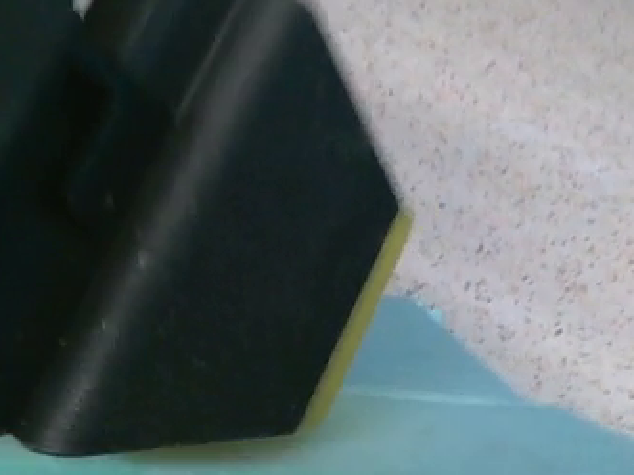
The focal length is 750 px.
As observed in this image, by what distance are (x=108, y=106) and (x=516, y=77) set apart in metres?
0.374

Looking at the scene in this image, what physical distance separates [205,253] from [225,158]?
1.1cm

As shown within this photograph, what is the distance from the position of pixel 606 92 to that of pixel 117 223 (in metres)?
0.399

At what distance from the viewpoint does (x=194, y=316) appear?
0.086 metres

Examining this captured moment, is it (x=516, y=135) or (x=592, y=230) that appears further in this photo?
(x=516, y=135)

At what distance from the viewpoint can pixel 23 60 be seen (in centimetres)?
6.7

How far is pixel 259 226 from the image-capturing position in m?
0.091

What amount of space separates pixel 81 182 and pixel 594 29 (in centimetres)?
46.0

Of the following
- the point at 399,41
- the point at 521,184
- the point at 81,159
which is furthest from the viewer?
the point at 399,41

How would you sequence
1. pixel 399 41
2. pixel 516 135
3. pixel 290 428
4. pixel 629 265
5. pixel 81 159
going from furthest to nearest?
pixel 399 41 > pixel 516 135 > pixel 629 265 > pixel 290 428 > pixel 81 159

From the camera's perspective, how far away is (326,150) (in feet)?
0.315

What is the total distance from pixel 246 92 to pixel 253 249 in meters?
0.018

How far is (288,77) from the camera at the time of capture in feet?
0.294

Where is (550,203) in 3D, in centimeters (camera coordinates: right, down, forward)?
(11.0, -1.5, 35.4)

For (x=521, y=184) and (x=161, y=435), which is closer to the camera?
(x=161, y=435)

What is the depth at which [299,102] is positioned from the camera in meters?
0.092

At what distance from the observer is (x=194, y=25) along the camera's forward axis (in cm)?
8.7

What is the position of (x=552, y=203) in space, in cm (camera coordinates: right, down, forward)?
(11.1, -1.5, 35.4)

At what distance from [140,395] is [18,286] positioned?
0.058 feet

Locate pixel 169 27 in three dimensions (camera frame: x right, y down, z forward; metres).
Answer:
(-0.016, -0.023, 0.085)

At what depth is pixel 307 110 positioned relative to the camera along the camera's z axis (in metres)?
0.093

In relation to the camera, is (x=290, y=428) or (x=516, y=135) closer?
(x=290, y=428)

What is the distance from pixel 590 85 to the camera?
1.412ft
